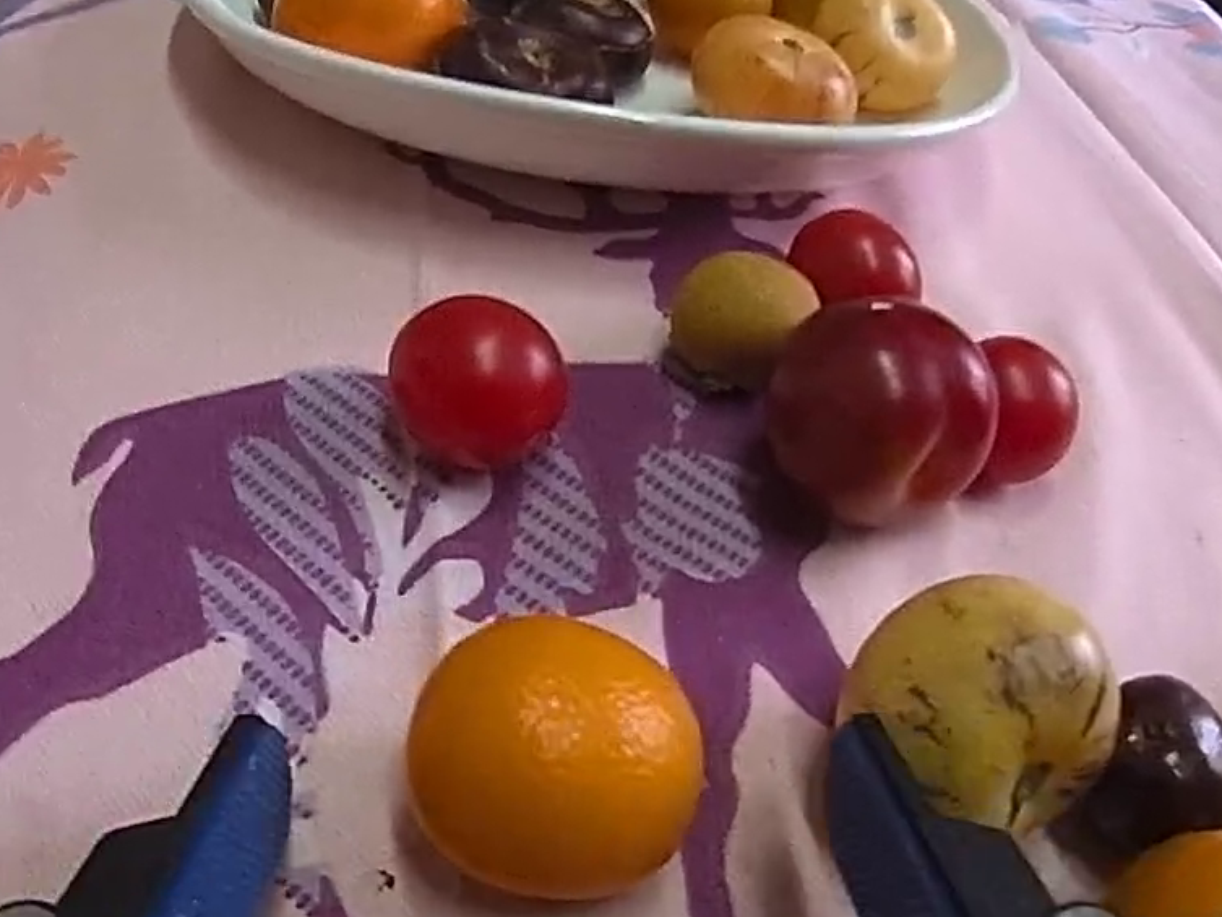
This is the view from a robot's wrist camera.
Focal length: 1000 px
Question: To make the mottled yellow round fruit at (989, 687) bump the small orange fruit at (555, 752) by a sideways shove, should the shove go leftward or rightward, as the camera sees it?
Answer: Leftward

Question: If the small orange fruit at (555, 752) and the mottled yellow round fruit at (989, 687) were swept rightward together in the camera's view, which of the small orange fruit at (555, 752) or the mottled yellow round fruit at (989, 687) would be at the back, liable to be bumped from behind?
Answer: The small orange fruit

